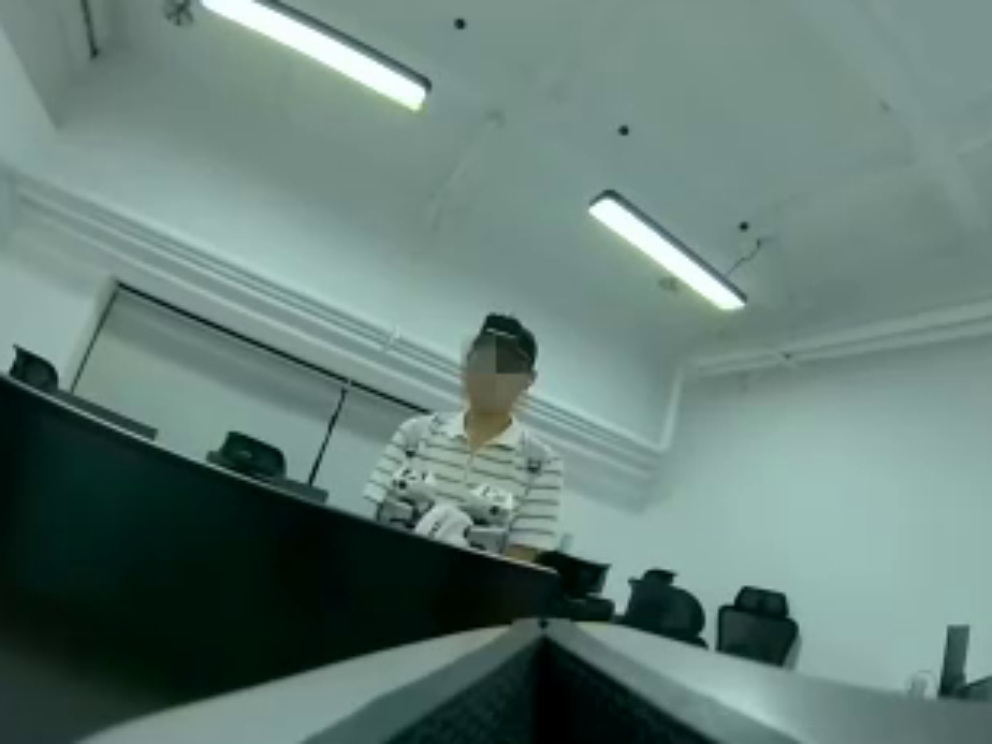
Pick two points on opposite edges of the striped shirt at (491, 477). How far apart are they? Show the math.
Actual span ≈ 48.1 cm
Endpoints: (386, 448), (557, 495)
Span in the image = √((557 − 386)² + (495 − 448)²) = 177 px
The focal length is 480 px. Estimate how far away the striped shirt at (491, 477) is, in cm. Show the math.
Depth = focal length × actual span / span in the image = 480 × 48.1 / 177 = 130.4 cm
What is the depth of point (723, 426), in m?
3.859
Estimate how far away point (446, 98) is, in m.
2.667
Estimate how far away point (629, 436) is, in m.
3.776
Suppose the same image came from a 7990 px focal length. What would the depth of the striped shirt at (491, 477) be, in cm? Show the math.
Depth = focal length × actual span / span in the image = 7990 × 48.1 / 177 = 2171.3 cm
